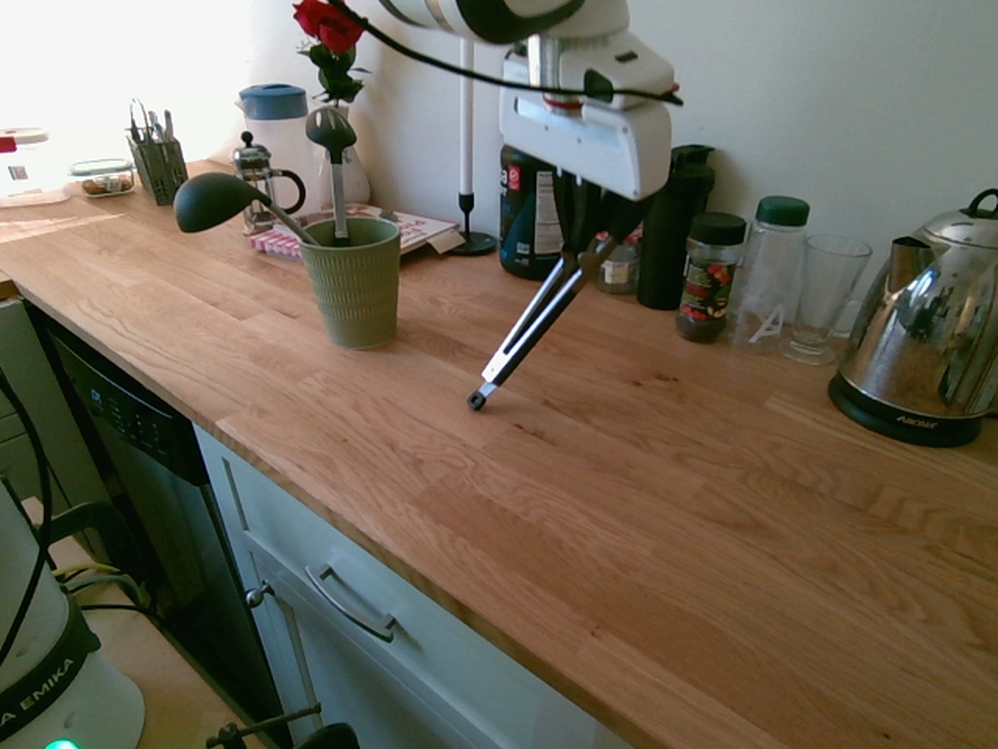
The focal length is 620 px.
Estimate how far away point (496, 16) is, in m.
0.43
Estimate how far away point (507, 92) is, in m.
0.62
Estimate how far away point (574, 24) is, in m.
0.49
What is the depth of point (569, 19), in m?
0.46
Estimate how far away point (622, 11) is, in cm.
50.0
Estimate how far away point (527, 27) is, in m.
0.44
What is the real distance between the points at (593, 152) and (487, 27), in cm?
15.8
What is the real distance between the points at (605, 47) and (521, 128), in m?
0.14
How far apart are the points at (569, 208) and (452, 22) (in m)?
0.22
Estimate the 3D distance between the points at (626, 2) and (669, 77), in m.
0.07
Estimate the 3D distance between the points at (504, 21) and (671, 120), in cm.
16.9
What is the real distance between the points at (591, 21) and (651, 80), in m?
0.07
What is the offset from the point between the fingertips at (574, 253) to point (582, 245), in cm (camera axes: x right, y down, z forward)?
0.6, -0.5, -1.6
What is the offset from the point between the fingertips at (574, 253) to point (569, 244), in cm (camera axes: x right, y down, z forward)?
-0.7, -0.6, -1.8
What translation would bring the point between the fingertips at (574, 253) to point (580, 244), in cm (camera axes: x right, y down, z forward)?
0.4, -0.6, -2.0
